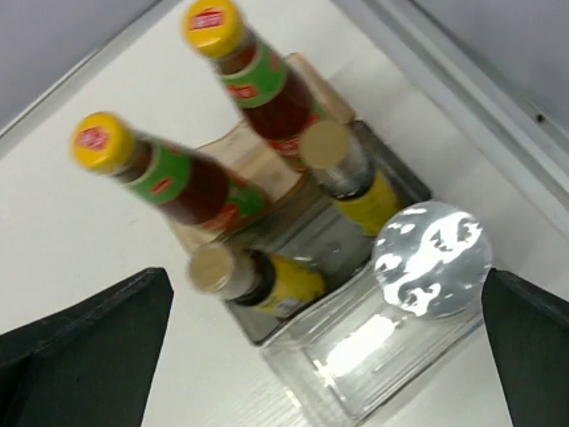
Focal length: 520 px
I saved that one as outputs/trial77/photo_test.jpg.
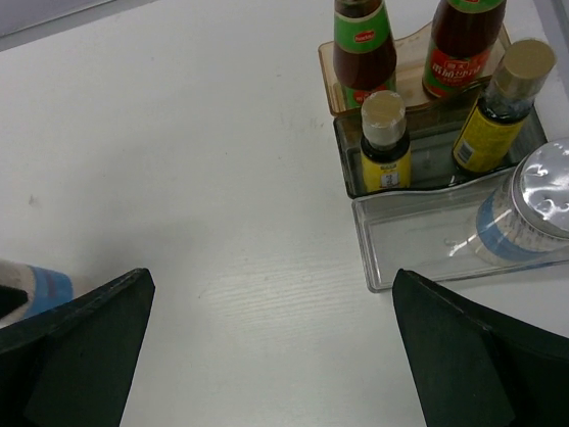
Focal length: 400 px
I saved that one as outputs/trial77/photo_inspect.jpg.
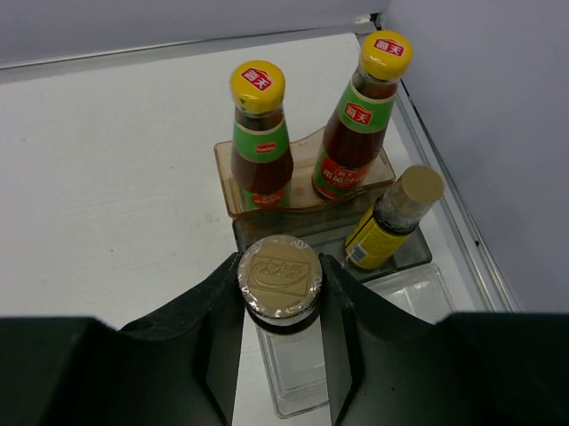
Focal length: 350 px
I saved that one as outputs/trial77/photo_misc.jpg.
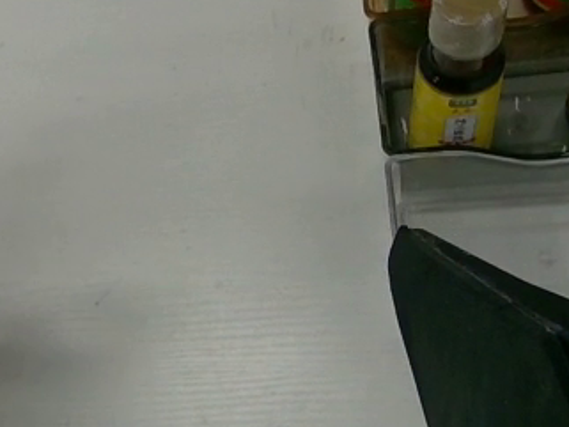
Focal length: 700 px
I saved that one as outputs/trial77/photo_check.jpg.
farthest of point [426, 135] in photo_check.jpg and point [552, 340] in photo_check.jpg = point [426, 135] in photo_check.jpg
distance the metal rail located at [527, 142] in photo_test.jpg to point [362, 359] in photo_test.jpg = 21.8 cm
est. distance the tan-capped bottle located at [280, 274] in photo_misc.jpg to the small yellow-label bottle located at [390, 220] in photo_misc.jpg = 16.2 cm
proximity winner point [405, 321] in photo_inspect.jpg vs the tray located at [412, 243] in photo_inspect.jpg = point [405, 321] in photo_inspect.jpg
